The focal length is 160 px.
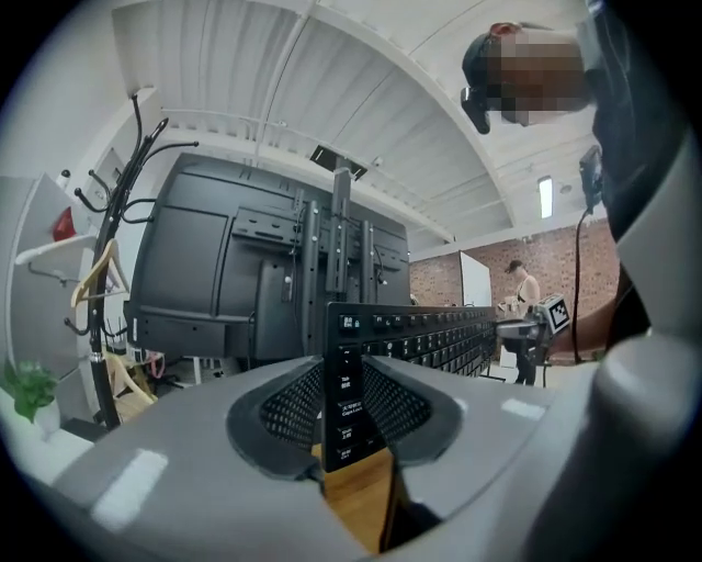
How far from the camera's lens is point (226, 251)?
0.436 m

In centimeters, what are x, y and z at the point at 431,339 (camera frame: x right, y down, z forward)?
(8.2, 5.9, 14.8)

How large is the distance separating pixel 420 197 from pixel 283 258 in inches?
108.22

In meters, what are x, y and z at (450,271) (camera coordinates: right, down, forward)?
(2.683, -0.210, 3.974)

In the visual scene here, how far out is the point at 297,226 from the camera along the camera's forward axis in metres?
0.486

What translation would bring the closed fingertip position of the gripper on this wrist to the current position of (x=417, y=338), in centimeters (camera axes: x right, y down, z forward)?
(5.4, 0.0, 3.0)

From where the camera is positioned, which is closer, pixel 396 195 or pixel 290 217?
pixel 290 217

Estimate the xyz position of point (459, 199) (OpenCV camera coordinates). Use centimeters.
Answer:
(188.0, -137.2, 235.5)

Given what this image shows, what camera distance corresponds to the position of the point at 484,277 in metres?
1.879

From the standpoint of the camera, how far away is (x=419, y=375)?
7.8 cm

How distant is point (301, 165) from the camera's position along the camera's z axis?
68.57 inches

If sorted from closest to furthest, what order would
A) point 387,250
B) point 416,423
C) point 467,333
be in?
point 416,423, point 467,333, point 387,250

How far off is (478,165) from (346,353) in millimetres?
2726

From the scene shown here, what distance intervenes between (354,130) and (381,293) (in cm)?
177.1

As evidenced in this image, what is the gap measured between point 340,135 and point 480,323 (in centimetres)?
208.8

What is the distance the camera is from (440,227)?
11.139 ft

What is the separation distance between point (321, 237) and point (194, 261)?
1.319ft

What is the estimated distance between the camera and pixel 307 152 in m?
1.695

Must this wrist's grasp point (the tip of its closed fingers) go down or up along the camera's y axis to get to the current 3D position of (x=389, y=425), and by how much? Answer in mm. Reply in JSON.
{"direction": "down", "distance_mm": 32}

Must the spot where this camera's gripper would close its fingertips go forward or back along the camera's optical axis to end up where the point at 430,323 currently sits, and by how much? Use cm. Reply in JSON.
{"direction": "forward", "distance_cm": 3.9}

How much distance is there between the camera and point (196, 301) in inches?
14.56

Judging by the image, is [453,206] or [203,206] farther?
[453,206]

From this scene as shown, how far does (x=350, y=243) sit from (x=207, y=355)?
1.861ft

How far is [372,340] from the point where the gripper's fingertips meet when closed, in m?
0.016

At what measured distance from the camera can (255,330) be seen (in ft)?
1.429

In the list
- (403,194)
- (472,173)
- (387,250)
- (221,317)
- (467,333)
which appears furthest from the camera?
(403,194)
